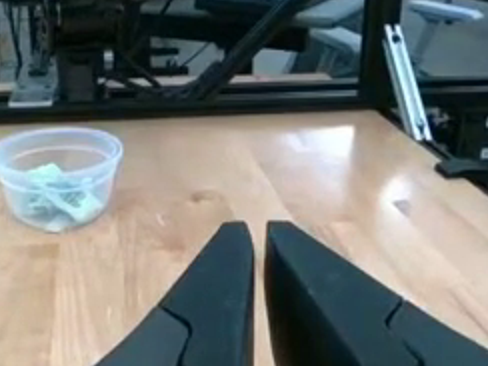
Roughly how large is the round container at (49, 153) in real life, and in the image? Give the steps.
Real size ≈ 8.7 cm
Edges: (1, 180), (113, 180)
Size in pixels = 113 - 1 = 112 px
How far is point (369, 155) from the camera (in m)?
0.67
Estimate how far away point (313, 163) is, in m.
0.65
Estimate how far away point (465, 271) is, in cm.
46.1
